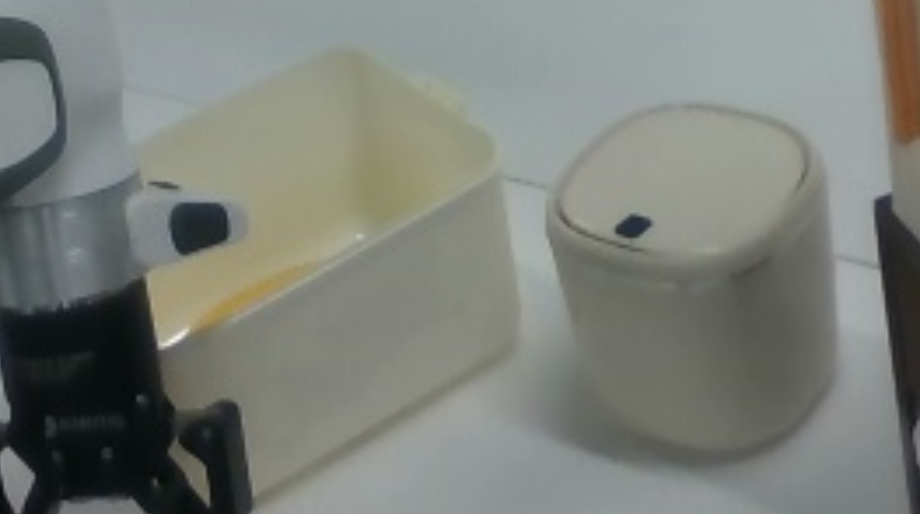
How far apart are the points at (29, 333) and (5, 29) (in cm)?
15.0
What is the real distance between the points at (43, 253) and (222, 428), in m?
0.121
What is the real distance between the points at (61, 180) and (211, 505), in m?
0.173
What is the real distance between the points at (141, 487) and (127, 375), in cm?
5.7
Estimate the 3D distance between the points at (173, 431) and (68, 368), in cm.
6.4
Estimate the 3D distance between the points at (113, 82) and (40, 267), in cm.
9.1
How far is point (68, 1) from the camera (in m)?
0.943
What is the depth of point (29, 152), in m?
0.902
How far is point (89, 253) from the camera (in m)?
0.958
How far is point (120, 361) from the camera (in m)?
0.979
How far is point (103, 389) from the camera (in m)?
0.975
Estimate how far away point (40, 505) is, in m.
1.013
